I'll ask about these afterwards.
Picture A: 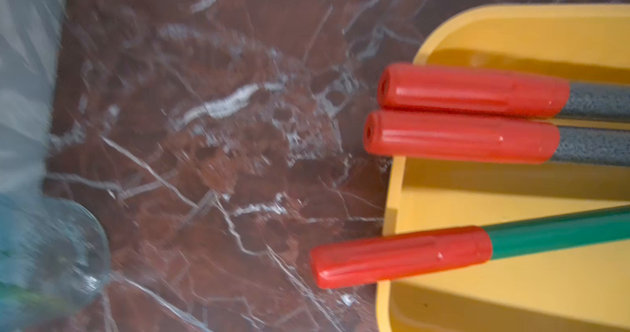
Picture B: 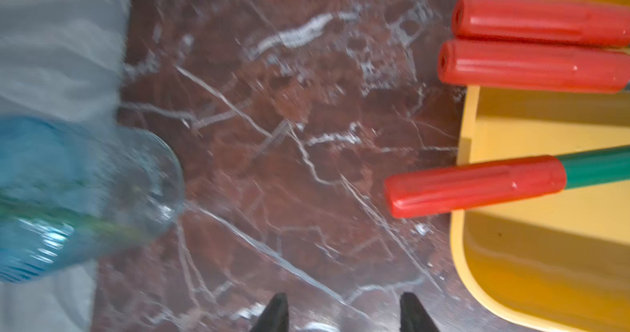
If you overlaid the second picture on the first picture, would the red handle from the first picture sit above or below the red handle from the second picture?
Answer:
below
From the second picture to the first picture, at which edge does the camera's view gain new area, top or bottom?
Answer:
top
